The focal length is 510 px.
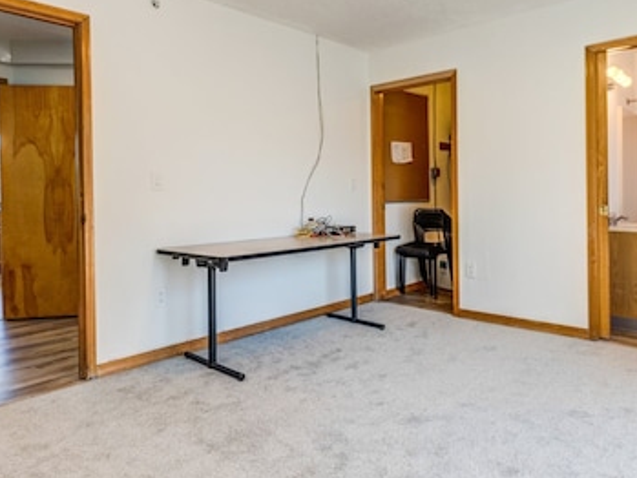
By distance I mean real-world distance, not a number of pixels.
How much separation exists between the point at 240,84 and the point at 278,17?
65cm

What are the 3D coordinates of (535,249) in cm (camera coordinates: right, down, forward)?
(169, 7, 384)

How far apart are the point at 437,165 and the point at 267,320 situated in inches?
111

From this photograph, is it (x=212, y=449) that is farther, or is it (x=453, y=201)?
(x=453, y=201)

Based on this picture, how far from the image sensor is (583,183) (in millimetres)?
3526

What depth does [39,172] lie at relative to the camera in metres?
4.67

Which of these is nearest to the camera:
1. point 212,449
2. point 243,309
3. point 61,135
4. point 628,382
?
point 212,449

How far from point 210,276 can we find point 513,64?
110 inches

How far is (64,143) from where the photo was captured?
4698 millimetres

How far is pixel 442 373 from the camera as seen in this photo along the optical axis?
3026 mm

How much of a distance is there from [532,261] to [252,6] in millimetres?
2883

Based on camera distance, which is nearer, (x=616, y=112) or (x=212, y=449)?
(x=212, y=449)

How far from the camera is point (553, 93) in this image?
3.63m

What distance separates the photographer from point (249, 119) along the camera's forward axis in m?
3.91

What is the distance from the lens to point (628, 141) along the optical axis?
5.24 m

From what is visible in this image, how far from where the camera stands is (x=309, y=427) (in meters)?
2.38

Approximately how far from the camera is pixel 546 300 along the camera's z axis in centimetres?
381

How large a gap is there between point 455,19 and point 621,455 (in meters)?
3.22

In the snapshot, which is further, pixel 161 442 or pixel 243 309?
pixel 243 309

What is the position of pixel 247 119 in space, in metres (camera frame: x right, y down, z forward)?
(-0.54, -0.94, 3.90)

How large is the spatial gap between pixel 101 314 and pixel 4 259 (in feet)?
6.64

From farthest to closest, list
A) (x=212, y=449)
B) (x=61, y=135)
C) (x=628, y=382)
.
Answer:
(x=61, y=135)
(x=628, y=382)
(x=212, y=449)

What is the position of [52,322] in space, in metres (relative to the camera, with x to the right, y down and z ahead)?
(-2.32, 0.71, 4.64)
